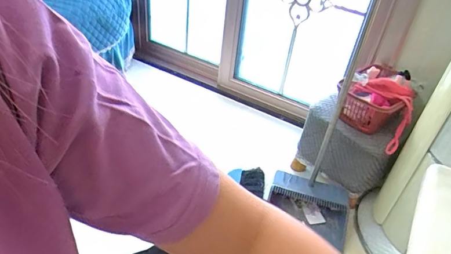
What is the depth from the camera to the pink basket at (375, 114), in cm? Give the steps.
Edges: (350, 83), (406, 106)
True span across the view ~ 20.6 cm
Span in the image = sqrt((406 - 350)**2 + (106 - 83)**2) = 61 px
Focal length ~ 350 px
Depth = focal length * true span / span in the image = 350 * 20.6 / 61 = 118.2 cm
